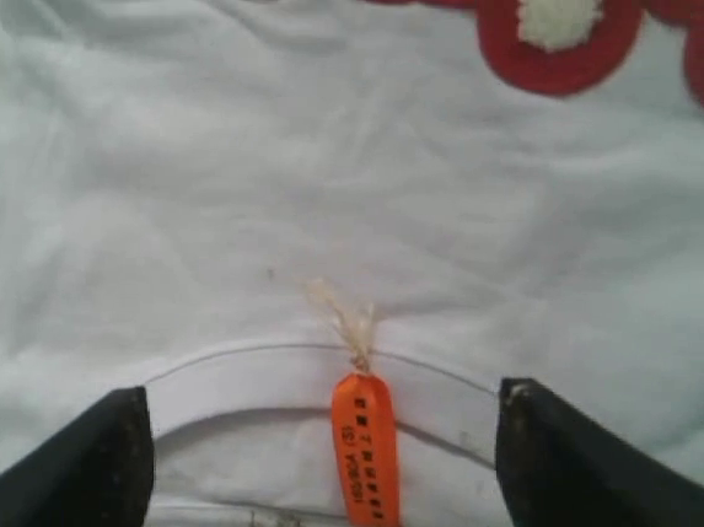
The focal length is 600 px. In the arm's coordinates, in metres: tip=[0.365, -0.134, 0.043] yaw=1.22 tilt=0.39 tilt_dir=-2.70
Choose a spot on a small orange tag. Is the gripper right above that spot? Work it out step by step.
Small orange tag: pixel (366, 451)
Going straight down, the gripper lands at: (375, 360)
Gap right in the image ≈ -0.001 m
Gap up in the image ≈ -0.024 m
Image right, in the arm's axes = (cos(yaw), sin(yaw)) = (cos(1.22), sin(1.22)) = (0.344, 0.939)
Image up, in the arm's axes = (-sin(yaw), cos(yaw)) = (-0.939, 0.344)
Move = gap right · image right + gap up · image up = -0.001 · (0.344, 0.939) + (-0.024) · (-0.939, 0.344) = (0.022, -0.009) m
Target = tip + move = (0.365, -0.134) + (0.022, -0.009) = (0.387, -0.143) m
Distance to move = √(0.022² + (-0.009)²) = 0.024 m
Lined up (within 0.02 m)? 0.024 ≥ 0.02, so no
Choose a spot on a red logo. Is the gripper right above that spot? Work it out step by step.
Red logo: pixel (558, 42)
Going straight down, the gripper lands at: (375, 360)
Gap right in the image ≈ 0.045 m
Gap up in the image ≈ 0.086 m
Image right, in the arm's axes = (cos(yaw), sin(yaw)) = (cos(1.22), sin(1.22)) = (0.344, 0.939)
Image up, in the arm's axes = (-sin(yaw), cos(yaw)) = (-0.939, 0.344)
Move = gap right · image right + gap up · image up = 0.045 · (0.344, 0.939) + 0.086 · (-0.939, 0.344) = (-0.065, 0.072) m
Target = tip + move = (0.365, -0.134) + (-0.065, 0.072) = (0.300, -0.062) m
Distance to move = √((-0.065)² + 0.072²) = 0.097 m
Lined up (within 0.02 m)? 0.097 ≥ 0.02, so no
